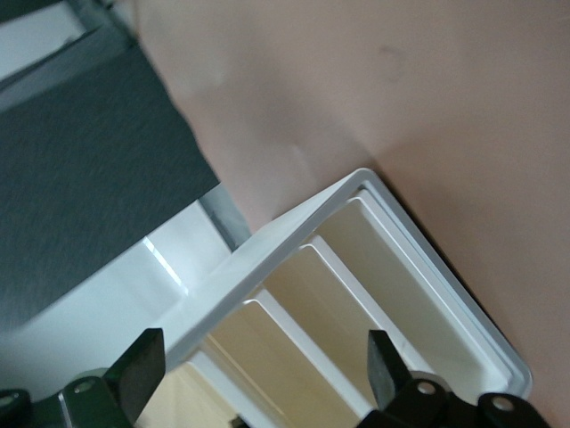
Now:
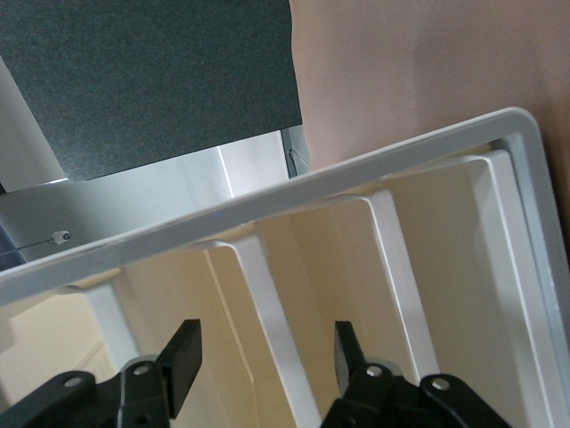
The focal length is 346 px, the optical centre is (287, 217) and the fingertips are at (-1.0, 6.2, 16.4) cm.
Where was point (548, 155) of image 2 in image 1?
[386, 183]
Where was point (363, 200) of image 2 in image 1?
[308, 245]
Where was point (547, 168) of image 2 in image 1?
[392, 195]
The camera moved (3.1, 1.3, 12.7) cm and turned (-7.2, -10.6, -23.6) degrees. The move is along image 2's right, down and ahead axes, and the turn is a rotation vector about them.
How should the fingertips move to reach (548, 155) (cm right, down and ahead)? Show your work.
In image 1: (386, 183)
Lens distortion: small
Without the rotation = (386, 183) rotated by (7.2, 10.6, 23.6) degrees = (475, 196)
Parallax in x = 475 − 548 = -73 px
Pixels from centre = 475 − 287 = 188 px
Depth = (focal length × move right − pixels from centre × move ahead) ÷ parallax = (346 × 3.1 − 188 × 12.7) ÷ (-73) = (1072.6 − 2387.6) ÷ (-73) = -1315 ÷ (-73) = 18.0 cm
Right of the camera ≈ 13.7 cm
Down from the camera ≈ -3.3 cm
From the fingertips = (right, down, depth) − fingertips = (13.7, -3.3, 18.0) − (-1.0, 6.2, 16.4) = (14.7, -9.5, 1.6) cm
Between the fingers? no
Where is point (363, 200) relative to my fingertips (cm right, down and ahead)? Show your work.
In image 1: (308, 245)
Lens distortion: small
Without the rotation = (308, 245) rotated by (7.2, 10.6, 23.6) degrees = (367, 222)
Parallax in y = 222 − 200 = 22 px
Pixels from centre = 222 − 217 = 5 px
Depth = (focal length × move down − pixels from centre × move ahead) ÷ parallax = (346 × 1.3 − 5 × 12.7) ÷ 22 = (449.8 − 63.5) ÷ 22 = 386.3 ÷ 22 = 17.6 cm
Right of the camera = (x − centre x) × depth ÷ focal length = (363 − 287) × 17.6 ÷ 346 = 3.9 cm
Down from the camera = (y − centre y) × depth ÷ focal length = (200 − 217) × 17.6 ÷ 346 = -0.9 cm
From the fingertips = (right, down, depth) − fingertips = (3.9, -0.9, 17.6) − (-1.0, 6.2, 16.4) = (4.9, -7.1, 1.2) cm
Between the fingers? no
